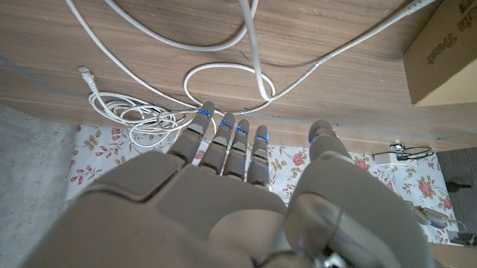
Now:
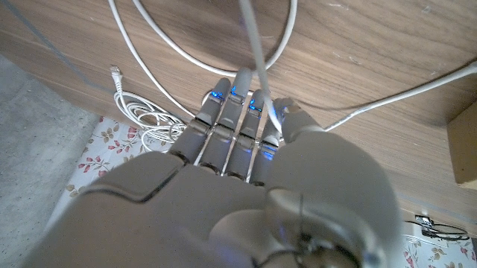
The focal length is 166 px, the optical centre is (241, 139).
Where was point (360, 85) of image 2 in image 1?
[327, 36]
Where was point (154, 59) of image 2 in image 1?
[125, 50]
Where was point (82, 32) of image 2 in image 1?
[37, 35]
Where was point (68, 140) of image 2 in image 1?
[50, 157]
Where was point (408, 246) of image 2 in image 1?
[387, 173]
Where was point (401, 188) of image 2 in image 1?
[375, 124]
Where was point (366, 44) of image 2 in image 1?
out of view
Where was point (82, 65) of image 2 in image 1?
[44, 72]
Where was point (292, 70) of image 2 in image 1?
[265, 33]
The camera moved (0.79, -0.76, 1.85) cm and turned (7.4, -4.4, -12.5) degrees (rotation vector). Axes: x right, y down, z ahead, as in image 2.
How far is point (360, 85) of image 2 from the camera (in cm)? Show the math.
In image 1: (327, 36)
Lens distortion: small, but non-square pixels can throw off triangulation
Depth ≈ 17.9 cm
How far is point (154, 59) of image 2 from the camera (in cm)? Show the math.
In image 1: (125, 50)
Lens distortion: small, but non-square pixels can throw off triangulation
Depth ≈ 24.5 cm
